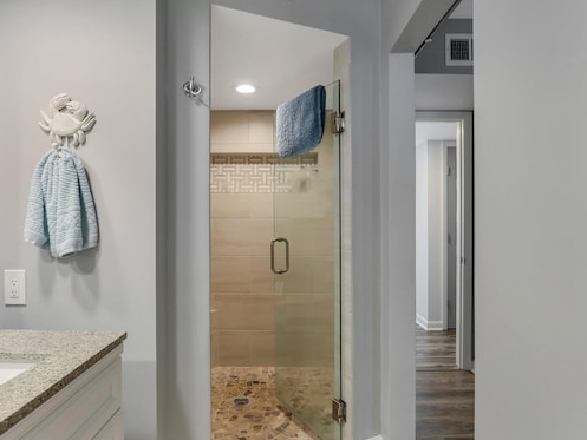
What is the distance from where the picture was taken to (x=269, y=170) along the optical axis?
3.10m

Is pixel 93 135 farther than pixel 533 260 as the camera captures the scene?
Yes

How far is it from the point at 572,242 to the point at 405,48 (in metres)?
1.43

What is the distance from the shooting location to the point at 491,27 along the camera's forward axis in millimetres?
1034

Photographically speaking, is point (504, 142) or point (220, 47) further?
point (220, 47)

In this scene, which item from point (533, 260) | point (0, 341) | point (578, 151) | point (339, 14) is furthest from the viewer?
point (339, 14)

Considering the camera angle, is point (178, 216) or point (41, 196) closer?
point (41, 196)

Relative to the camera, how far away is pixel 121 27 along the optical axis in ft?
4.40

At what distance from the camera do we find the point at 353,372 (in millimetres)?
1914

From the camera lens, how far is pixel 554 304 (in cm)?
80

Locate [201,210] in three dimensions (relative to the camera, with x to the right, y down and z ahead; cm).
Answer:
(-41, -4, 155)

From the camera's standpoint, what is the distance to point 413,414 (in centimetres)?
189

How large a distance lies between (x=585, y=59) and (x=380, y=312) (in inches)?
58.6

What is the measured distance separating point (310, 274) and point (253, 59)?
53.6 inches

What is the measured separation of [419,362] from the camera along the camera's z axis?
3432mm

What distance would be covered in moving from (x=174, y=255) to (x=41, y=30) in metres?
1.02

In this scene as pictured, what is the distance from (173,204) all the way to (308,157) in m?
1.00

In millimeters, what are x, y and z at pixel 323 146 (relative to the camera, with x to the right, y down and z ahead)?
(172, -436, 2124)

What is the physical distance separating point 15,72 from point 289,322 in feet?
6.67

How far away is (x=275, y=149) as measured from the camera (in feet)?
8.26

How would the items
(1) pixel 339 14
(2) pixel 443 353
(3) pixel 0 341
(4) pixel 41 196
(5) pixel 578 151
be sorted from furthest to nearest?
(2) pixel 443 353 > (1) pixel 339 14 > (4) pixel 41 196 > (3) pixel 0 341 > (5) pixel 578 151

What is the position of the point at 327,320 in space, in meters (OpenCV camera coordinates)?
(0.20, 0.60, 2.16)

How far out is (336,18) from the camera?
1.87 metres
